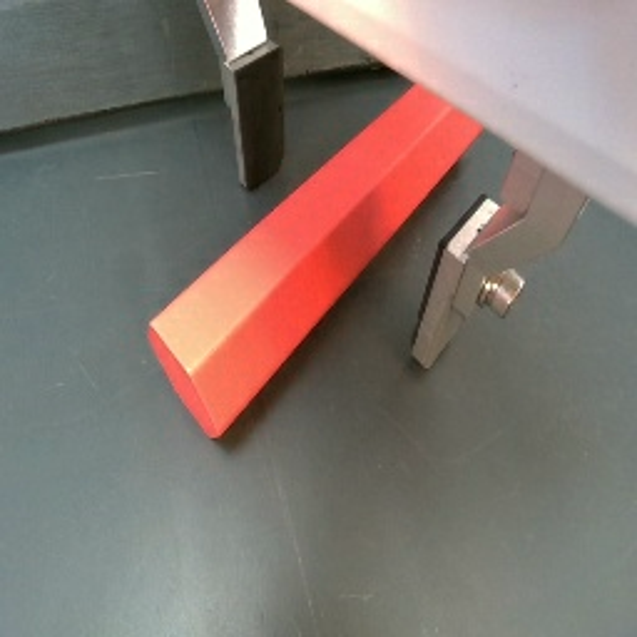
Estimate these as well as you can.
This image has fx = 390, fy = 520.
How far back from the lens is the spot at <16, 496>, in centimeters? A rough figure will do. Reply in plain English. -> The estimated depth of the spot at <16, 496> from the camera is 11 cm.
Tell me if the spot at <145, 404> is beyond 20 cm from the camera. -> no
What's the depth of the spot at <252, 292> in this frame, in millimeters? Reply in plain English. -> In camera coordinates, the spot at <252, 292> has a depth of 106 mm.
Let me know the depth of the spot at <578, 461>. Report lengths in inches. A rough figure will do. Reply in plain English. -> Along the camera's viewing axis, the spot at <578, 461> is 5 in out.
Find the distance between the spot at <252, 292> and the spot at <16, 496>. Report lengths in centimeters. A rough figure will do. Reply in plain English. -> distance from the spot at <252, 292> to the spot at <16, 496> is roughly 8 cm
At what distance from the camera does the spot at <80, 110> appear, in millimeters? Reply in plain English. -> The spot at <80, 110> appears at a camera distance of 172 mm.
